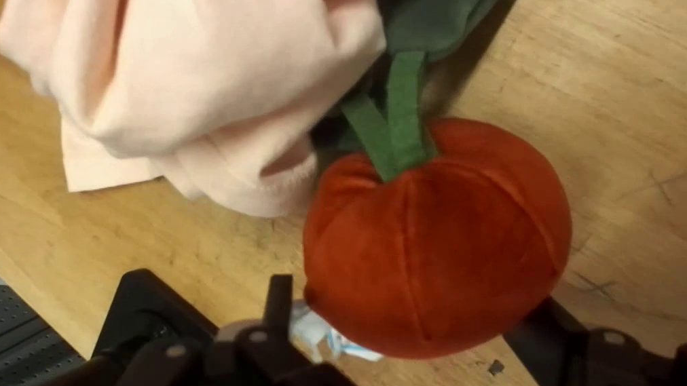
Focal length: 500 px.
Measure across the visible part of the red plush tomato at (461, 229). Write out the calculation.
Real size ≈ 7.8 cm
Edges: (305, 293), (563, 189)
Size in the image = √((563 - 305)² + (293 - 189)²) = 278 px
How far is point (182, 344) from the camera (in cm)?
11.4
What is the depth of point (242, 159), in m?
0.157
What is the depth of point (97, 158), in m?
0.271
